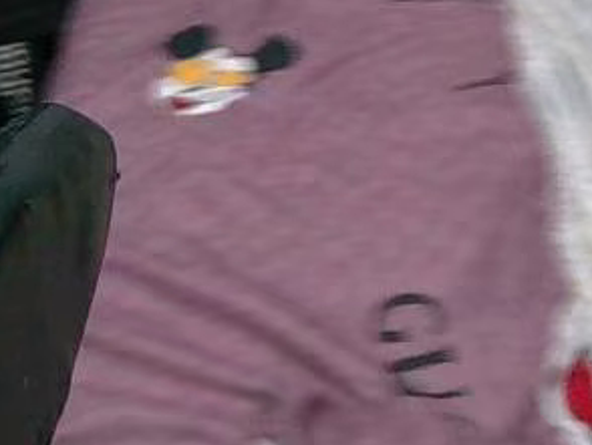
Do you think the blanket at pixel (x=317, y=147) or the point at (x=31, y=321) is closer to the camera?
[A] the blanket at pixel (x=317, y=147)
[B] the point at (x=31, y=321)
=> B
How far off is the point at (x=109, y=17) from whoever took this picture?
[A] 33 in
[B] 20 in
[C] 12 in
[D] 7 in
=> A
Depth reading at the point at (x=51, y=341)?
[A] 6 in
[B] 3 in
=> B
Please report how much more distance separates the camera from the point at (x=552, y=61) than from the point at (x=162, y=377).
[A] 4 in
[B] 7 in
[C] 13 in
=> B
